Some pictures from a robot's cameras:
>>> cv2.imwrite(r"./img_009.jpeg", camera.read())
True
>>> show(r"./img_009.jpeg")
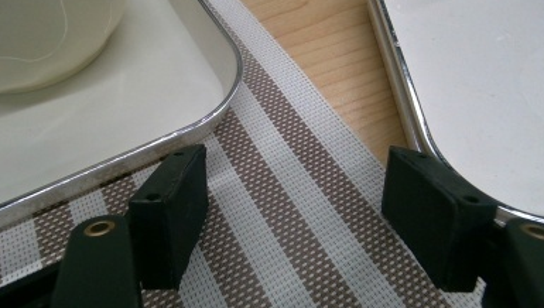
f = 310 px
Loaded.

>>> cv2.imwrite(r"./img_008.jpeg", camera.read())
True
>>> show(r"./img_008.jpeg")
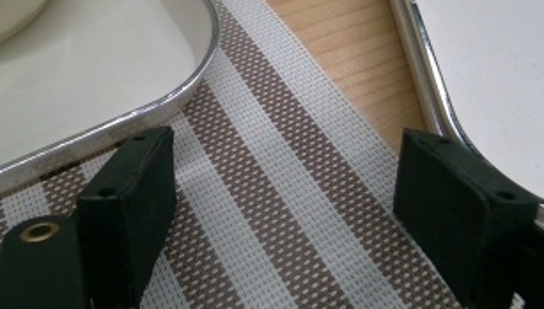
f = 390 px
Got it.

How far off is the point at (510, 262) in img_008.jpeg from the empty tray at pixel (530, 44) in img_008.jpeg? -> 9.8 centimetres.
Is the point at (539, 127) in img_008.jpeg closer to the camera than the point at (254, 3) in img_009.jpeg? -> Yes.
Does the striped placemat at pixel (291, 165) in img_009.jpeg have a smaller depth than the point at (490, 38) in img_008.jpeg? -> Yes.
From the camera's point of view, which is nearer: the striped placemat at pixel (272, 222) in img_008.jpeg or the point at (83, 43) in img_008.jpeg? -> The striped placemat at pixel (272, 222) in img_008.jpeg.
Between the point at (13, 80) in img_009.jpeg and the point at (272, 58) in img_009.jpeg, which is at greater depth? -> The point at (272, 58) in img_009.jpeg.
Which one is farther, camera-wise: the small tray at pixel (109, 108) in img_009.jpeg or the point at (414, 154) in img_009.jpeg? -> The small tray at pixel (109, 108) in img_009.jpeg.
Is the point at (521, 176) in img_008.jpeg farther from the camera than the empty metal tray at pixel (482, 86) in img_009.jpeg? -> No.
